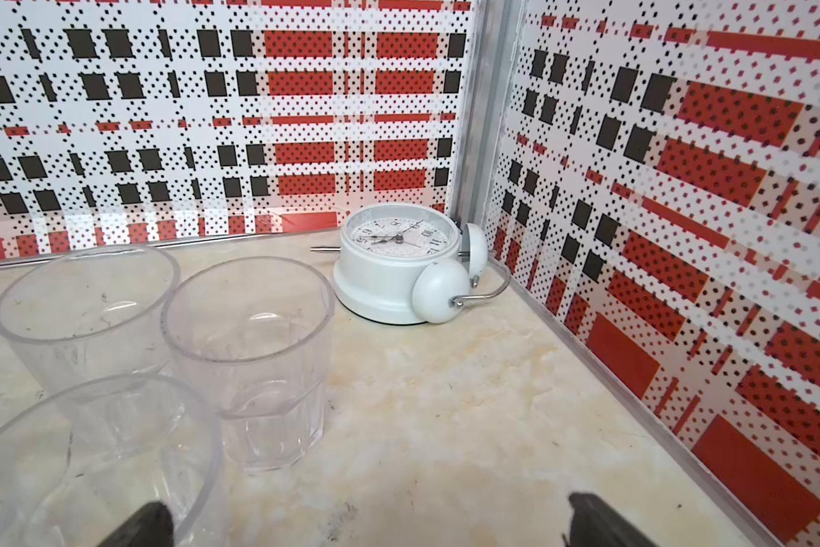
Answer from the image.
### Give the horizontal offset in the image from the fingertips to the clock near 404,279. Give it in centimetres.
2.9 centimetres right.

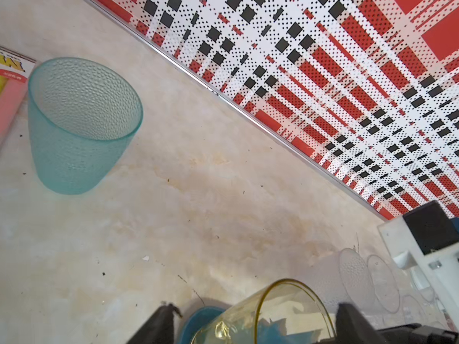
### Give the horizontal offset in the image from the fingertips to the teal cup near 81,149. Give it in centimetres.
13.4 centimetres left.

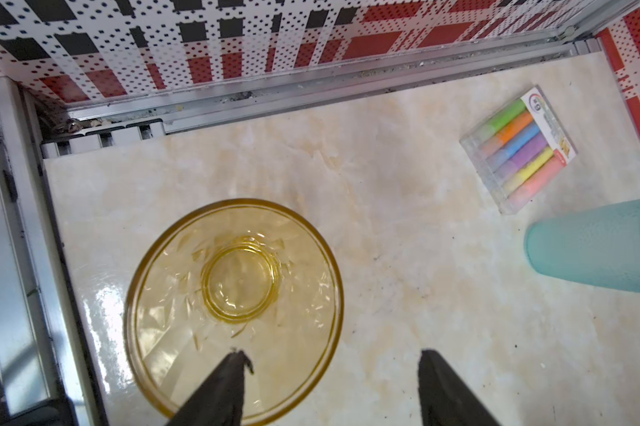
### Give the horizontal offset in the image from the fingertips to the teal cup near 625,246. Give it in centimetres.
24.6 centimetres right.

